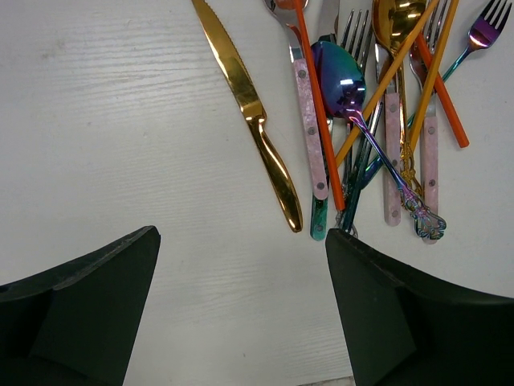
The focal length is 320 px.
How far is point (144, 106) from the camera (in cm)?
25.6
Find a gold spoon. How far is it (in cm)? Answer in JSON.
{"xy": [395, 16], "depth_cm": 22.3}
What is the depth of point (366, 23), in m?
0.259
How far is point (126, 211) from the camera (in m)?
0.265
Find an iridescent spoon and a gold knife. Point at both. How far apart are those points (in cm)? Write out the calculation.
Iridescent spoon: at (340, 75), depth ~ 24.5 cm
Gold knife: at (226, 52), depth ~ 25.4 cm
Difference in the image plane ~ 9.3 cm
Depth difference = 25.4 - 24.5 = 0.9 cm
Total distance = sqrt(difference in the image plane**2 + depth difference**2) = sqrt(9.3**2 + 0.9**2) = 9.3 cm
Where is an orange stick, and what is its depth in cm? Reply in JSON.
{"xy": [306, 43], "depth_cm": 24.6}
